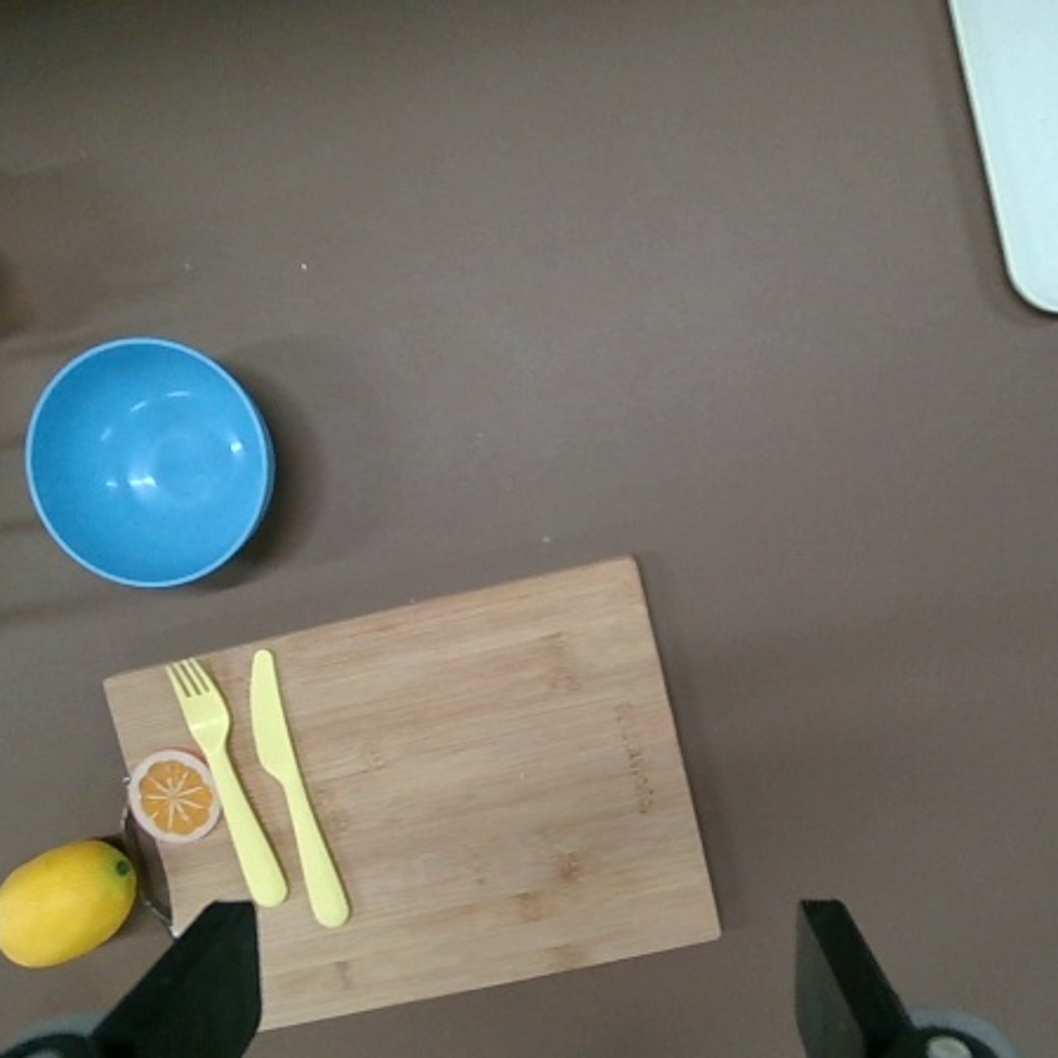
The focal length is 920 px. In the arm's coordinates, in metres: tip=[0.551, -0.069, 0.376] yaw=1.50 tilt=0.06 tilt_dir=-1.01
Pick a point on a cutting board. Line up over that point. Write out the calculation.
Cutting board: pixel (493, 766)
Where the gripper would land: (602, 602)
Error right in the picture: about -0.066 m
Error up in the picture: about -0.098 m
Picture right, in the arm's axes = (cos(yaw), sin(yaw)) = (cos(1.50), sin(1.50)) = (0.071, 0.997)
Picture up, in the arm's axes = (-sin(yaw), cos(yaw)) = (-0.997, 0.071)
Move = error right * picture right + error up * picture up = -0.066 * (0.071, 0.997) + (-0.098) * (-0.997, 0.071) = (0.093, -0.073) m
Target = tip + move = (0.551, -0.069) + (0.093, -0.073) = (0.644, -0.142) m
Distance to move = sqrt(0.093^2 + (-0.073)^2) = 0.118 m
Lined up to begin with (within 0.02 m)? 0.118 >= 0.02, so no
